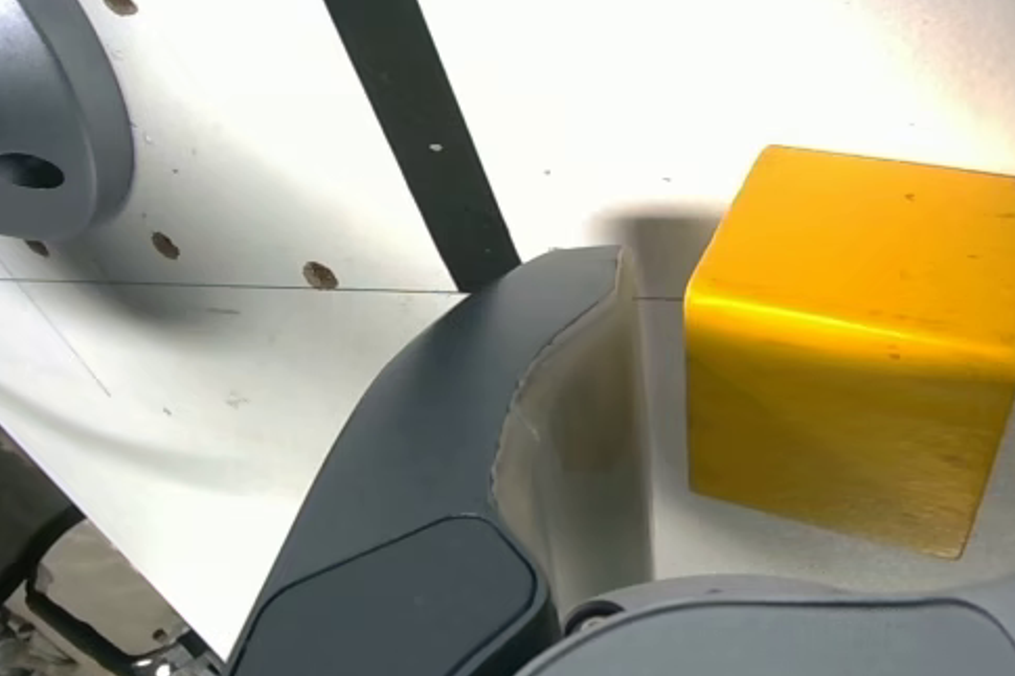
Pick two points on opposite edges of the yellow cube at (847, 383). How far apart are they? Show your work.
True size ~ 5.3 cm
Edges: (829, 525), (878, 160)
Size in the image = sqrt((878 - 829)**2 + (525 - 160)**2) = 368 px
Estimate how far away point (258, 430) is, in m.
0.258
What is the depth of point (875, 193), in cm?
11.5
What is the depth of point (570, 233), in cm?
15.7
